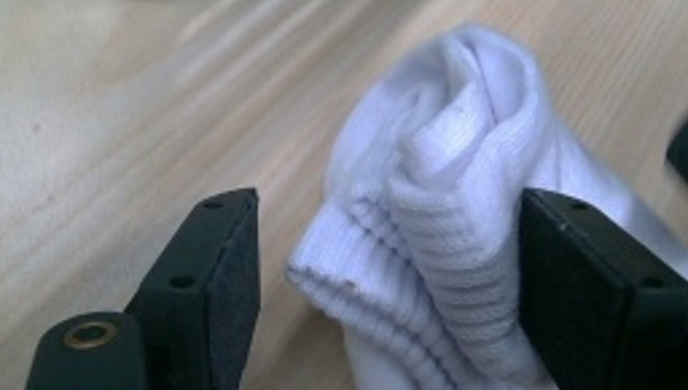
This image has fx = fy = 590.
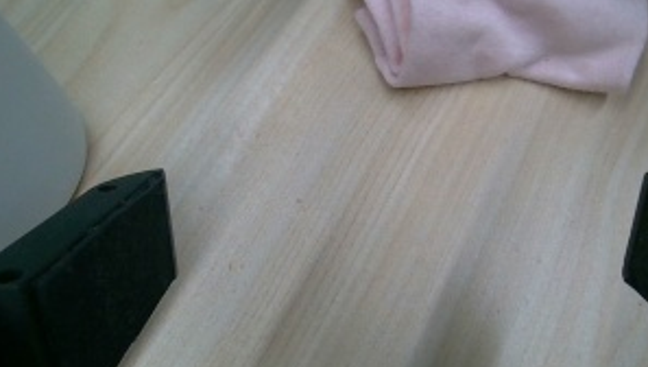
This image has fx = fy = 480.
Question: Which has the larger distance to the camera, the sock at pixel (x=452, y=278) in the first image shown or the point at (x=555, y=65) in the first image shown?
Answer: The point at (x=555, y=65) in the first image shown.

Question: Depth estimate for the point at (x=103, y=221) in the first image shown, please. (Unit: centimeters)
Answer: About 12.3 centimetres.

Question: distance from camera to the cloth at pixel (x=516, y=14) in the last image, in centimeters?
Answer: About 14.8 centimetres.

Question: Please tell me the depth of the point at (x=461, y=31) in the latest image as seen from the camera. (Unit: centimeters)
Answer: About 14.8 centimetres.

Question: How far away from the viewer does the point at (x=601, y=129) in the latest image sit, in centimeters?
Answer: About 15.3 centimetres.

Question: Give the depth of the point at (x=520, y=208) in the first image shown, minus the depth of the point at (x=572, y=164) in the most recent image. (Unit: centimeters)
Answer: -5.8 centimetres.

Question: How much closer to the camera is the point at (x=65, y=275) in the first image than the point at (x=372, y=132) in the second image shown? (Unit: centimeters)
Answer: 3.9 centimetres.

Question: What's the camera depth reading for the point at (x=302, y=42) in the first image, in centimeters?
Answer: About 15.3 centimetres.

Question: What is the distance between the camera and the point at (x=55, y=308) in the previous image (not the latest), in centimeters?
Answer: About 11.4 centimetres.

